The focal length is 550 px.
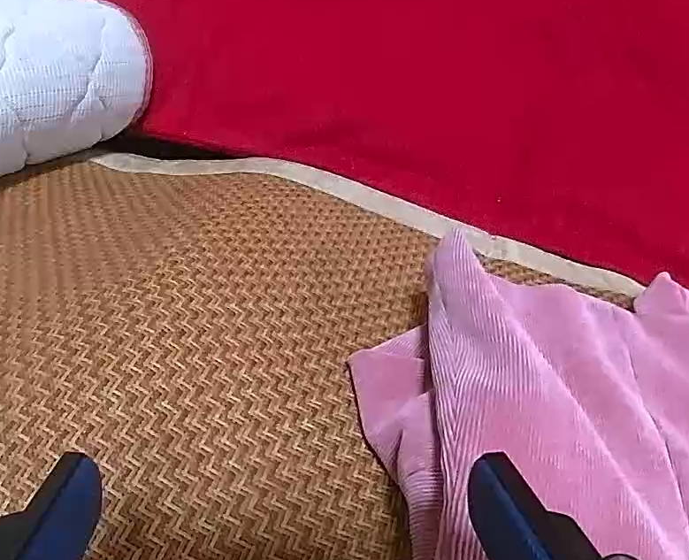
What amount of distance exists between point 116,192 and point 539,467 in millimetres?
316

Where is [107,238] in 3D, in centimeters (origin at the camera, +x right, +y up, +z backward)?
(-13.8, 2.6, -30.0)

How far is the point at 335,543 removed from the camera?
6.83 inches

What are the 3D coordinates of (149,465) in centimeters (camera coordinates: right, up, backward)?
(-7.0, -6.7, -18.2)

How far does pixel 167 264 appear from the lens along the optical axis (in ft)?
0.944

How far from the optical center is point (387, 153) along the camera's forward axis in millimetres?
449

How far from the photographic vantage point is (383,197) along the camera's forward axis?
1.383 ft

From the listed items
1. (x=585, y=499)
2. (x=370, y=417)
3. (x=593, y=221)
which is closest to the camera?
(x=585, y=499)

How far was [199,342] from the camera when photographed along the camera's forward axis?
0.800ft

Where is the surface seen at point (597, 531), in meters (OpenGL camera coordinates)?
(0.079, -0.074, -0.142)

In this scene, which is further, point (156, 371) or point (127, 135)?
point (127, 135)

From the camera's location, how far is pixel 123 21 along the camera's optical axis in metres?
0.426

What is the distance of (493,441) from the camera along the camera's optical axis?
0.581ft

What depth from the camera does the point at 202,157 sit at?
461 millimetres

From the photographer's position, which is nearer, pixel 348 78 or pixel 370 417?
pixel 370 417

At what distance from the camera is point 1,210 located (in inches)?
12.28

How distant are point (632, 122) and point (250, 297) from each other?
0.375m

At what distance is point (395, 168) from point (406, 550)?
0.329 meters

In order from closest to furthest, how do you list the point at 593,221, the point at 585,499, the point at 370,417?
the point at 585,499, the point at 370,417, the point at 593,221

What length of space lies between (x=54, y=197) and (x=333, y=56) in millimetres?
268

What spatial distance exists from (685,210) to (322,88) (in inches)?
13.43

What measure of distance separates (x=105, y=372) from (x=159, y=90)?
339 mm
